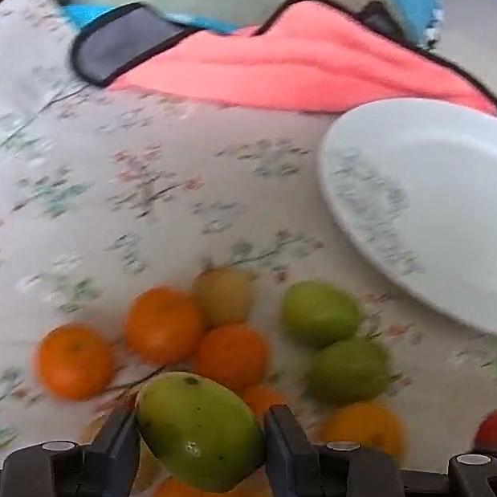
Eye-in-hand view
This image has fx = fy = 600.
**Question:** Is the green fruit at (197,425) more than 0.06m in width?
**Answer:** No.

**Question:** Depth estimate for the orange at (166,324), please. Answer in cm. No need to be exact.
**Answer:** 24cm.

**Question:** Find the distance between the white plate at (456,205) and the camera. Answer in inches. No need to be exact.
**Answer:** 13in.

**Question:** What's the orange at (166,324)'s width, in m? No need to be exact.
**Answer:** 0.03m.

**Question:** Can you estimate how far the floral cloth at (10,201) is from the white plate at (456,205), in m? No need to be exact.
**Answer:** 0.26m.

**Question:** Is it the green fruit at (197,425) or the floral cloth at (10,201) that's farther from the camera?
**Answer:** The floral cloth.

